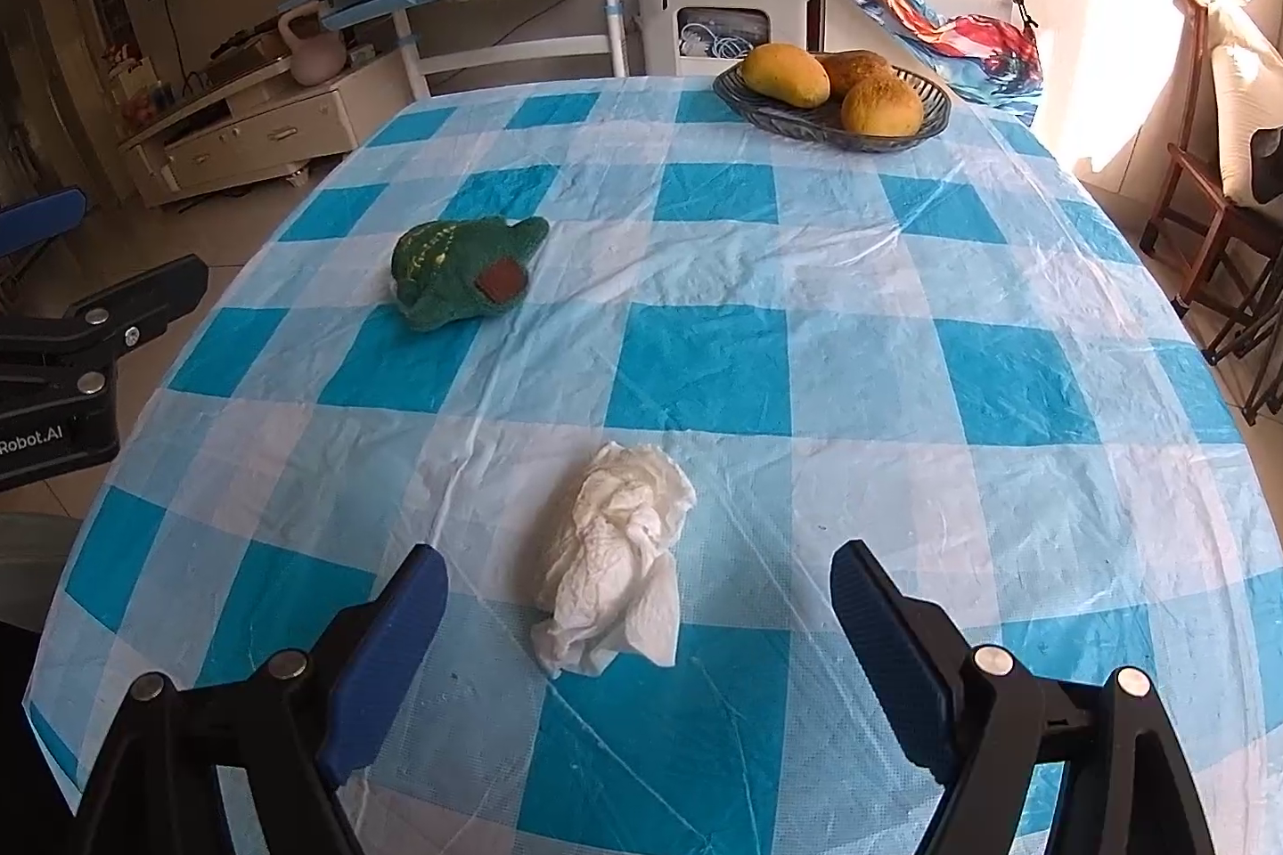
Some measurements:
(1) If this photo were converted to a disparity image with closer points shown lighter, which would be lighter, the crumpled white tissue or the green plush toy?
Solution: the crumpled white tissue
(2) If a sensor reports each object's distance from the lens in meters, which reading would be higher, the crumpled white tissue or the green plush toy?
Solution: the green plush toy
